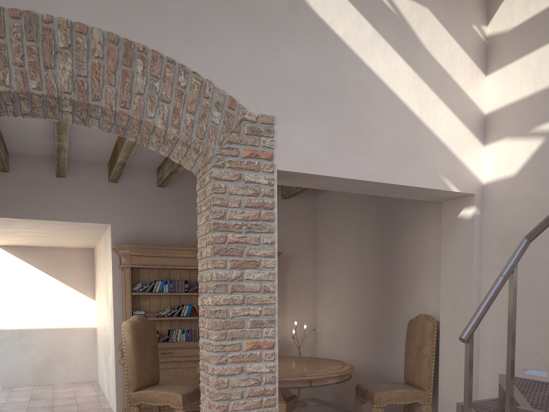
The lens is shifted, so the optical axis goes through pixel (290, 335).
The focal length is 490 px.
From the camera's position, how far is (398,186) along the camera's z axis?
373cm

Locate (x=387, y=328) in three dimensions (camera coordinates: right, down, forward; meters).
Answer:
(1.05, -0.09, 5.29)

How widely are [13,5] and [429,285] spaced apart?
3718mm

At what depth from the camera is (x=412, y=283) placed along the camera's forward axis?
4901 millimetres

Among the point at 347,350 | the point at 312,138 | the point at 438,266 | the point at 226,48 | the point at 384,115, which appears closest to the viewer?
the point at 226,48

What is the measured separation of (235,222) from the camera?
3132mm

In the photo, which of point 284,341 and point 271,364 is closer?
point 271,364

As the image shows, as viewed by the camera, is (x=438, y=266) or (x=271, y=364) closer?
(x=271, y=364)

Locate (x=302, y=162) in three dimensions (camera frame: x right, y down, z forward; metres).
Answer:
(0.08, -1.18, 3.32)

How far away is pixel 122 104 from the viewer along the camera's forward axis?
279 cm

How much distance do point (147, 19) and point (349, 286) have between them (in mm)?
3697

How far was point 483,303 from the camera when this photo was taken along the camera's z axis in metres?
2.54

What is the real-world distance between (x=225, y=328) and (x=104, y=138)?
8.80 ft

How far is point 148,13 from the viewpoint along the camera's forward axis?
2831 millimetres

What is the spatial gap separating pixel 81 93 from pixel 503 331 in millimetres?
3383

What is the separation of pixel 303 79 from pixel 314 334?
153 inches

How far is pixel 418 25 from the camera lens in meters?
3.66

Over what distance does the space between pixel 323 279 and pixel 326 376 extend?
263cm

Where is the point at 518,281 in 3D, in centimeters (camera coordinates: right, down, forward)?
(177, -42, 377)

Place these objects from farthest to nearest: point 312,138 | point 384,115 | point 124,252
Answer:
1. point 124,252
2. point 384,115
3. point 312,138

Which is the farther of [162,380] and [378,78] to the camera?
[162,380]

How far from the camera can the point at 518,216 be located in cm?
375

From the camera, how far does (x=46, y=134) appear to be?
447 centimetres
